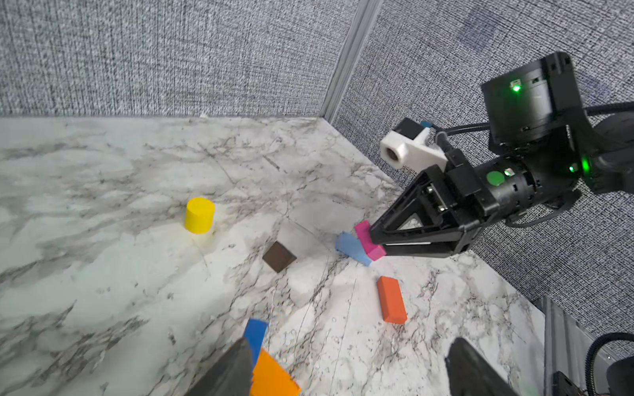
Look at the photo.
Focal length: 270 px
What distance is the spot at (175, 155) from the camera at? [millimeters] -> Depth: 436mm.
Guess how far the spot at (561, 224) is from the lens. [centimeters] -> Roughly 49.7cm from the viewpoint.
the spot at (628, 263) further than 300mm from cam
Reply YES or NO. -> YES.
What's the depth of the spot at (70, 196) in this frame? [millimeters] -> It's roughly 328mm from the lens.
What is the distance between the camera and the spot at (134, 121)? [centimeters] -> Around 46.0cm.
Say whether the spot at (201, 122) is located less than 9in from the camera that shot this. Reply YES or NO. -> NO.
